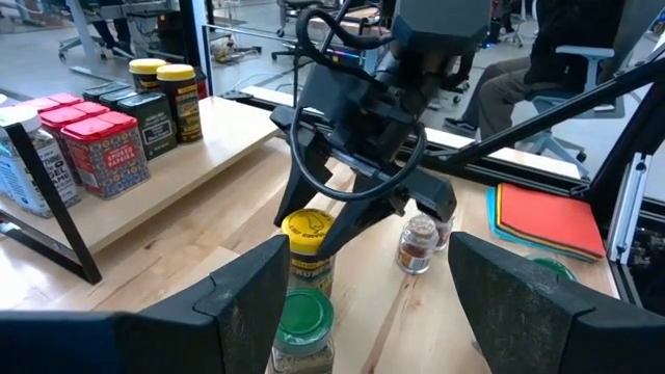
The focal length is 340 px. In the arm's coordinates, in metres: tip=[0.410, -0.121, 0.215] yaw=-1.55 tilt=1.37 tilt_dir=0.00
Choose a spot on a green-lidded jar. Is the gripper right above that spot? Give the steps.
Green-lidded jar: pixel (301, 327)
Spot straight below the gripper: below the image
Offset right in the image: about -0.019 m
Offset up in the image: about 0.048 m
Image right, in the arm's axes = (cos(yaw), sin(yaw)) = (cos(-1.55), sin(-1.55)) = (0.021, -1.000)
Image up, in the arm's axes = (-sin(yaw), cos(yaw)) = (1.000, 0.021)
Move = offset right * image right + offset up * image up = -0.019 * (0.021, -1.000) + 0.048 * (1.000, 0.021) = (0.048, 0.020) m
Target = tip + move = (0.410, -0.121) + (0.048, 0.020) = (0.458, -0.101) m
Distance to move = sqrt(0.048^2 + 0.020^2) = 0.052 m
Lined up (within 0.02 m)? 0.052 >= 0.02, so no
